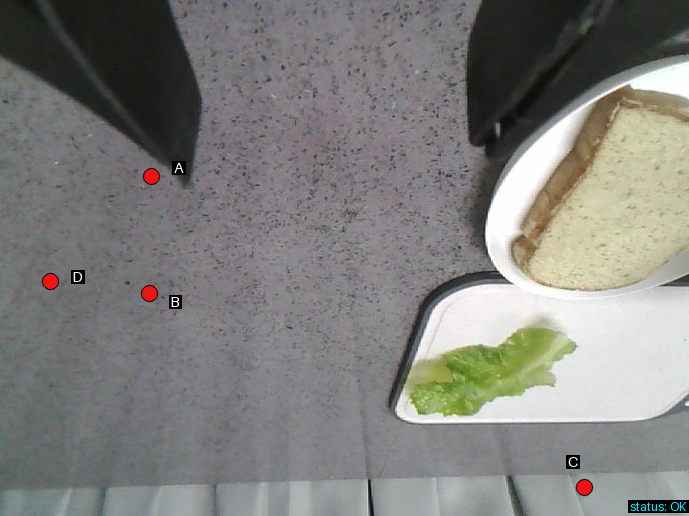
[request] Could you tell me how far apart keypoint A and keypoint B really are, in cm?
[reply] ~11.2 cm
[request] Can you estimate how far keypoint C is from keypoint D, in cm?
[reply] ~70.1 cm
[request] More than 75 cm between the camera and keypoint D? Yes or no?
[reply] no
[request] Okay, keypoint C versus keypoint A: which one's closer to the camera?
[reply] keypoint A
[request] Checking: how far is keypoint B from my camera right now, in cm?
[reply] ~38.7 cm
